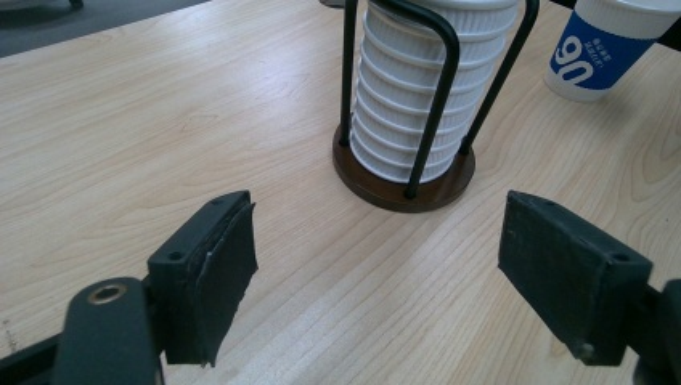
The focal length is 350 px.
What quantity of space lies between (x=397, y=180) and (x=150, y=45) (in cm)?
28.5

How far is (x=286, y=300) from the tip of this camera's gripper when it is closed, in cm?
10.6

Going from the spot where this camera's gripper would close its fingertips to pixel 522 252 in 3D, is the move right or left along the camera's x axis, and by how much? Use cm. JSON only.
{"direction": "right", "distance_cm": 3.7}

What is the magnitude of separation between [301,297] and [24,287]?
0.491 feet

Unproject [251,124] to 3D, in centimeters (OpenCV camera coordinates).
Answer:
(-7.1, -5.5, 28.1)

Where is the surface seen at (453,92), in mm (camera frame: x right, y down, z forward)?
(60, -52, 181)

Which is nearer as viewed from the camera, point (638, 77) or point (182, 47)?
point (182, 47)

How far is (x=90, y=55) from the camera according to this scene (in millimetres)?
324

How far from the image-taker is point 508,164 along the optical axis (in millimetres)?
276

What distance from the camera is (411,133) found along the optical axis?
20.3 centimetres

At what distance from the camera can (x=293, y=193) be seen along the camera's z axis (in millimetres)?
241

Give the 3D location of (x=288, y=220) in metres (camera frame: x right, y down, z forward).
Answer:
(-0.033, 0.019, 0.227)

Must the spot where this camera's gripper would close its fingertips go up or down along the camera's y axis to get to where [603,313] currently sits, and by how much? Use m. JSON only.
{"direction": "down", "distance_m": 0.017}

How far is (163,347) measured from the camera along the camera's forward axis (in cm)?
6.8

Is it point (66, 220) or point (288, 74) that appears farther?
point (288, 74)

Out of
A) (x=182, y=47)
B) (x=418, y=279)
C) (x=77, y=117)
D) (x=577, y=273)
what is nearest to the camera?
(x=577, y=273)

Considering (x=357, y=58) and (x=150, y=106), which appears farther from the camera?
(x=357, y=58)

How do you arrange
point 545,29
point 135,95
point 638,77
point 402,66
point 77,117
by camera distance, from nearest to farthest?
point 402,66 → point 77,117 → point 135,95 → point 638,77 → point 545,29

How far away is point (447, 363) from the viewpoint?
180 mm

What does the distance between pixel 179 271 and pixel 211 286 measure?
10 millimetres

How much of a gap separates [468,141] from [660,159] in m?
0.185

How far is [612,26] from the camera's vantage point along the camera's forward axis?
28.0cm

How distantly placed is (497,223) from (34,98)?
1.224ft

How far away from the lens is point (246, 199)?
0.095 metres

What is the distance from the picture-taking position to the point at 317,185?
248 mm

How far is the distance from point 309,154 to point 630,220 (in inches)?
9.43

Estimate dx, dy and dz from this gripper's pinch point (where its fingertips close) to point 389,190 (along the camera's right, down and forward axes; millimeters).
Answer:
(23, -8, 123)
